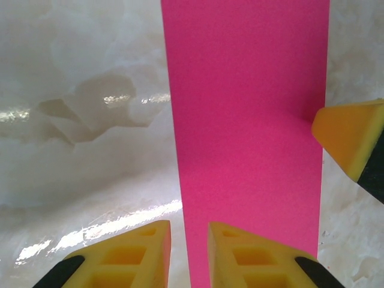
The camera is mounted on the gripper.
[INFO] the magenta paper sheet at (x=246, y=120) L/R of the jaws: Right
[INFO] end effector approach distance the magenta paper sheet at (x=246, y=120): 0.066 m
